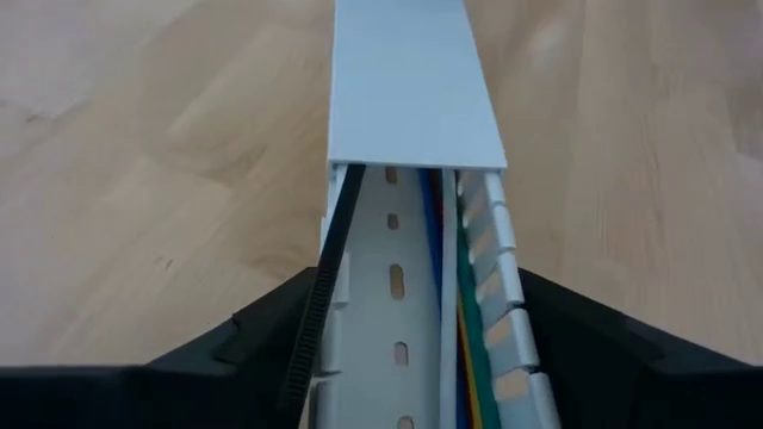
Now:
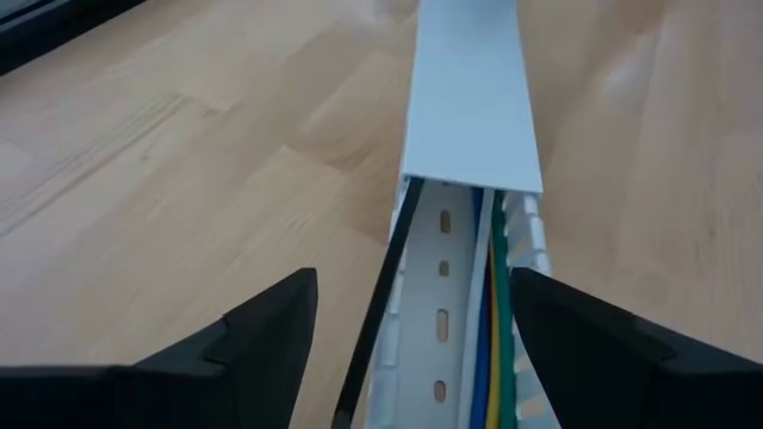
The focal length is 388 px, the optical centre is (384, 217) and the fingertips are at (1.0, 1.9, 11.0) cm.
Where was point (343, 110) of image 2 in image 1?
[225, 104]
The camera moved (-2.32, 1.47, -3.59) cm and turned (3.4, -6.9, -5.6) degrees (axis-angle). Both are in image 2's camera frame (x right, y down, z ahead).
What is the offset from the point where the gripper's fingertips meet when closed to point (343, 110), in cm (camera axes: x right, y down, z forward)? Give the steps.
In image 1: (225, 104)
Lens distortion: small
With the camera's turn undone = (225, 104) rotated by (-3.4, 6.9, 5.6) degrees = (289, 121)
Disparity in x = 289 - 343 = -54 px
Pixels from centre = 289 - 384 = -95 px
Depth = (focal length * move right - pixels from centre * move ahead) / disparity = (388 * (-2.32) - (-95) * (-3.59)) / (-54) = (-900.16 - 341.05) / (-54) = -1241.21 / (-54) = 23.0 cm
Right of the camera = (x - centre x) * depth / focal length = (343 - 384) * 23.0 / 388 = -2.4 cm
Down from the camera = (y - centre y) * depth / focal length = (110 - 217) * 23.0 / 388 = -6.3 cm
From the fingertips = (right, down, depth) - fingertips = (-2.4, -6.3, 23.0) - (1.0, 1.9, 11.0) = (-3.4, -8.2, 12.0) cm
Between the fingers? no
